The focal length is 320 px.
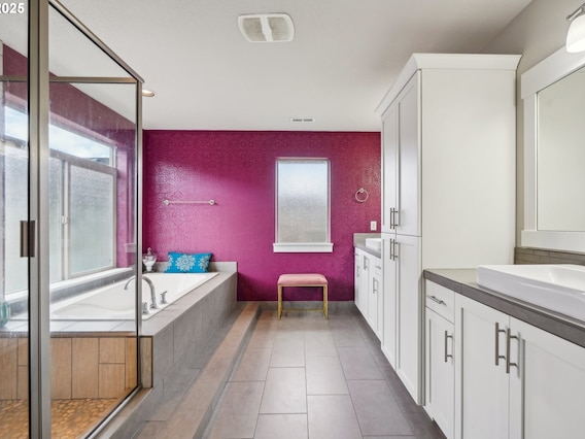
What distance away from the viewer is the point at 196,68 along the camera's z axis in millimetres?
2643

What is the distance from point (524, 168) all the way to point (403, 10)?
46.2 inches

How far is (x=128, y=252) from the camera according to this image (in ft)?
7.16

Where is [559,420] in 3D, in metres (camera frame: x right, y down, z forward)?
(0.79, 0.59, 0.90)

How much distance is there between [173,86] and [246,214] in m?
1.87

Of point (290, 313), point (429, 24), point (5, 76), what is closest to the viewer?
point (5, 76)

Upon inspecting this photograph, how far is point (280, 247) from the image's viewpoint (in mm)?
4340

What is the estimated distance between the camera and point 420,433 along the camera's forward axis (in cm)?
179

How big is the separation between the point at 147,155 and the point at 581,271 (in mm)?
4600

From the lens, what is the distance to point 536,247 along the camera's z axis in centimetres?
167

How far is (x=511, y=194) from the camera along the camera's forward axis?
5.98ft

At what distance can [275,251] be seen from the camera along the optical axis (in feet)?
14.3

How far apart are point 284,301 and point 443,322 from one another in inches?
115

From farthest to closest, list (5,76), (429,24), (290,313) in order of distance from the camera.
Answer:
1. (290,313)
2. (429,24)
3. (5,76)

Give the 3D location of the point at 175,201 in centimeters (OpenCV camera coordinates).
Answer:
(-158, -25, 439)

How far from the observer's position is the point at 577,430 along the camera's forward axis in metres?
0.84

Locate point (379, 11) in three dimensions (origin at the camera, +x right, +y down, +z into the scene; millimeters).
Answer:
(527, -1252, 1890)

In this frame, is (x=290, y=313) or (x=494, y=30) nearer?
(x=494, y=30)

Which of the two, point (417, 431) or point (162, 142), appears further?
point (162, 142)

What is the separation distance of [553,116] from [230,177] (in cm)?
354

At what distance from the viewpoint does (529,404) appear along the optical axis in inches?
40.3

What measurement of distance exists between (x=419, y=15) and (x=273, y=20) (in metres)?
0.90

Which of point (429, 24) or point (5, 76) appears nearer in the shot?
point (5, 76)
